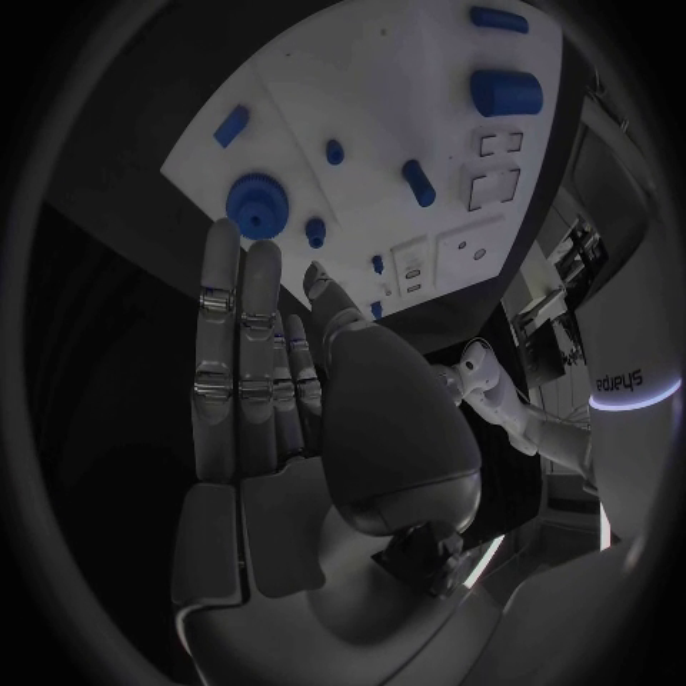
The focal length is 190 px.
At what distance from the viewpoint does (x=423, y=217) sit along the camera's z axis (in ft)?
0.672

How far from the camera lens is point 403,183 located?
0.155 meters

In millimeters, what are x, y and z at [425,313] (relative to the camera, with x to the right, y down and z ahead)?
(204, -54, 420)

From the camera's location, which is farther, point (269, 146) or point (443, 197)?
point (443, 197)

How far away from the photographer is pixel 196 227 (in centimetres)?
17.0

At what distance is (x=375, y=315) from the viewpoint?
1.151 ft

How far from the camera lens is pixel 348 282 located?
0.961 ft

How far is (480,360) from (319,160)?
1.492 ft

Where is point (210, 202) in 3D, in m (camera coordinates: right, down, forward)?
(-0.128, -0.113, 0.148)

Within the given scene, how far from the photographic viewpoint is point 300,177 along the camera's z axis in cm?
15.4

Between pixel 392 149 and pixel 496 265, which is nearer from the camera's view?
pixel 392 149

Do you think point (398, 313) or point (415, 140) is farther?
point (398, 313)

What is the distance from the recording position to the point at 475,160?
0.131 metres

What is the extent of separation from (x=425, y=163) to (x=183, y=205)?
24.5cm

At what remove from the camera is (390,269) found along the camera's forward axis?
0.920 feet

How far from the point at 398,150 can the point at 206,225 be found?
20.7 cm

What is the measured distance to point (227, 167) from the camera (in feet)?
0.419

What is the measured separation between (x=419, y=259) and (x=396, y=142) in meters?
0.156

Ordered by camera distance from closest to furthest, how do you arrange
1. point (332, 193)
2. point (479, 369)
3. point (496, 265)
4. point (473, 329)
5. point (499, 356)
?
point (332, 193), point (496, 265), point (479, 369), point (473, 329), point (499, 356)

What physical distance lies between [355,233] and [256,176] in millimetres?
123

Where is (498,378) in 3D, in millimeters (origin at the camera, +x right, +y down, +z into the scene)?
(396, 71, 374)

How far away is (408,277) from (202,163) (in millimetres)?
293

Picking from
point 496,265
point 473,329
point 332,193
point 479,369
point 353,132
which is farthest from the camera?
point 473,329
